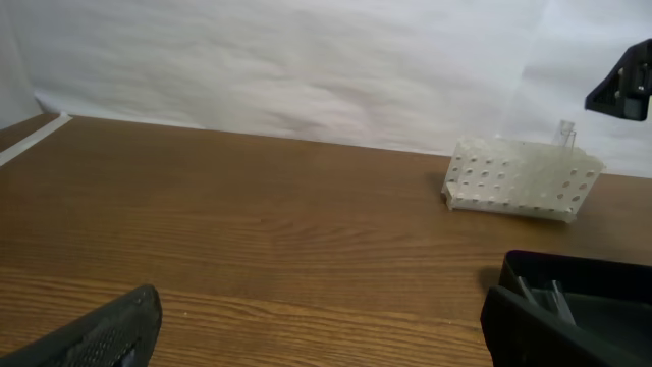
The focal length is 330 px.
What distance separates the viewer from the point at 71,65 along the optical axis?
0.601 m

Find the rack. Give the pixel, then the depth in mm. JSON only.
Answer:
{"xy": [520, 178], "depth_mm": 447}

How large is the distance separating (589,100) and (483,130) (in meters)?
0.254

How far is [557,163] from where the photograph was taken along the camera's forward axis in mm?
433

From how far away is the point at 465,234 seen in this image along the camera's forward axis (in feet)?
1.392

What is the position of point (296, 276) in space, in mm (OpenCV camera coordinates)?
(-22, 95, 340)

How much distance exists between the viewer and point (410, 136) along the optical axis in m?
0.621

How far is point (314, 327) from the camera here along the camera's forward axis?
0.291 m

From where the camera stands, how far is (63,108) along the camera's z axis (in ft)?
2.120

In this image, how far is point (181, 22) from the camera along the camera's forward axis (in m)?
0.548

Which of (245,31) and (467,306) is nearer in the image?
(467,306)

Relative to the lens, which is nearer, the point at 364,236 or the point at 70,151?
the point at 364,236

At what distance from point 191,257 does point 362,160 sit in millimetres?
340

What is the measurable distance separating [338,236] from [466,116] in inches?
14.23

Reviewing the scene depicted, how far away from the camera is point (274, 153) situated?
0.582 meters

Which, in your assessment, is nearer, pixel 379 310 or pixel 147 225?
pixel 379 310

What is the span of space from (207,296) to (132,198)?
207 millimetres

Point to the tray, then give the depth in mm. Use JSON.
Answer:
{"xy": [585, 280], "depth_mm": 337}

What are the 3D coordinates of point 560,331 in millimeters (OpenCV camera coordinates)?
(50, 30, 67)
